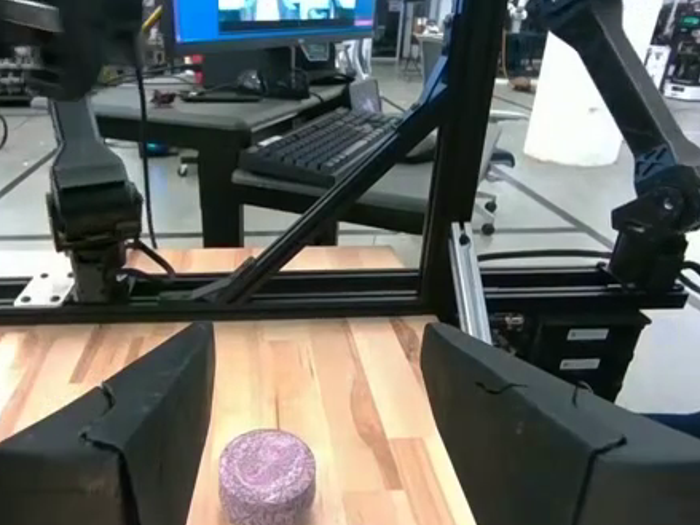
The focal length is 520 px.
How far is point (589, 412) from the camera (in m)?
0.07
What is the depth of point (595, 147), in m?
3.49
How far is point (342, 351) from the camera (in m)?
0.49
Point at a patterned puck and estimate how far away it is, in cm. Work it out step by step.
Pixel: (268, 476)
Edges: (219, 481), (314, 481)
Size in the image = 314 − 219 = 95 px
Physical size ≈ 5.8 cm
Depth = focal length × physical size / size in the image = 520 × 5.8 / 95 = 31.7 cm
